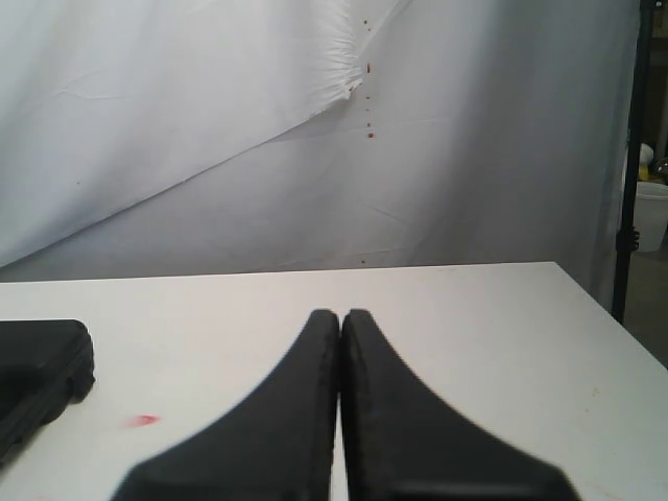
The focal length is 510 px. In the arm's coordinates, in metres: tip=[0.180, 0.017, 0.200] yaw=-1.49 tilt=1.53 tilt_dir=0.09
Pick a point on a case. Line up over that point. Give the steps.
Case: at (36, 370)
Where the gripper would land: below the image
Gap right in the image ≈ -0.250 m
Gap up in the image ≈ 0.251 m
Image right, in the arm's axes = (cos(yaw), sin(yaw)) = (cos(-1.49), sin(-1.49)) = (0.081, -0.997)
Image up, in the arm's axes = (-sin(yaw), cos(yaw)) = (0.997, 0.081)
Move = gap right · image right + gap up · image up = -0.250 · (0.081, -0.997) + 0.251 · (0.997, 0.081) = (0.230, 0.270) m
Goal = tip + move = (0.180, 0.017) + (0.230, 0.270) = (0.410, 0.287) m
Distance to move = √(0.230² + 0.270²) = 0.355 m
Already lined up (within 0.02 m)? 0.355 ≥ 0.02, so no
